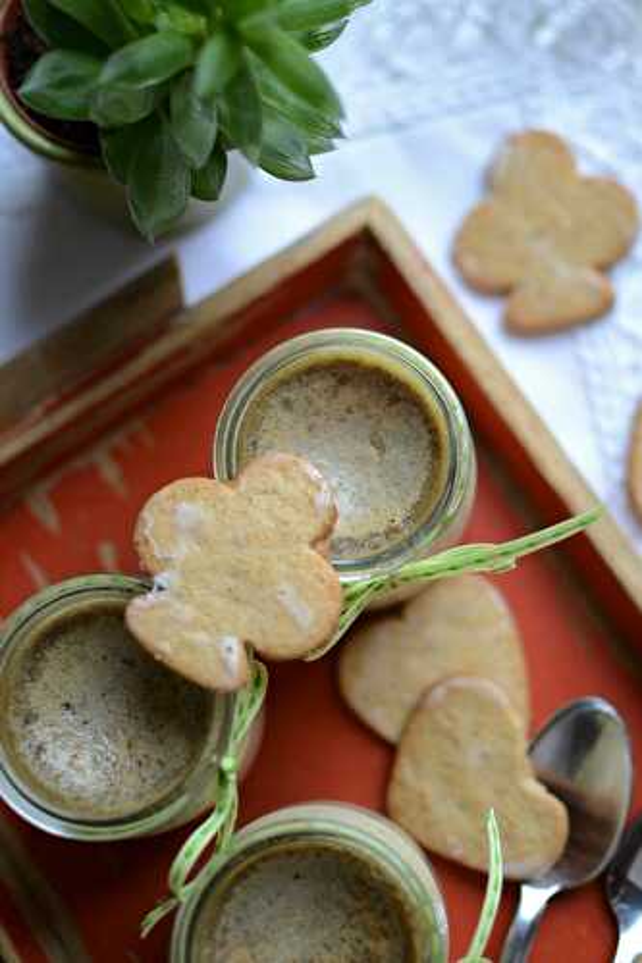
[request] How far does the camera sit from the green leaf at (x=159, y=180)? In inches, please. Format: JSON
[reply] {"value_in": 20.2}
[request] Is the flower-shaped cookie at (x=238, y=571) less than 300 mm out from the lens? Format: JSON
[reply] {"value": false}
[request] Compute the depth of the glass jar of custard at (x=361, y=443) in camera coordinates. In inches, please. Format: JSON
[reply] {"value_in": 21.5}
